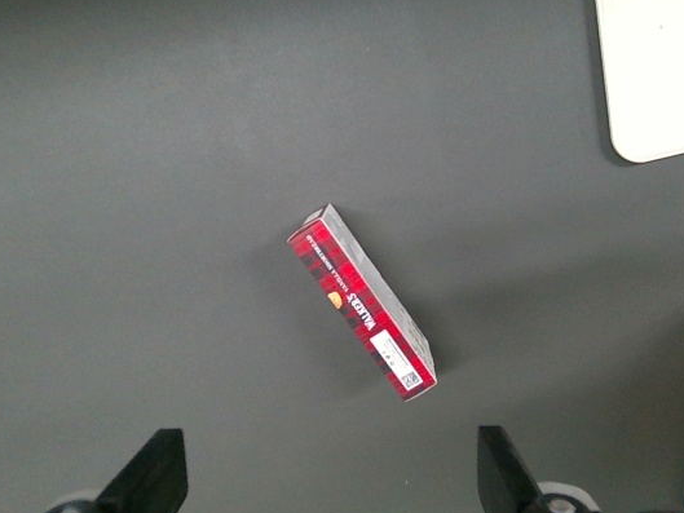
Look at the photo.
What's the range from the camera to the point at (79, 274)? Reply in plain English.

Approximately 61.6 cm.

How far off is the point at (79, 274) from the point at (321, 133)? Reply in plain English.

That's roughly 33.8 cm.

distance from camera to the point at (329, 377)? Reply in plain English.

63.3 cm or so.

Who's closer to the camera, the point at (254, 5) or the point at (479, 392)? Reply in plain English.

Going with the point at (254, 5).

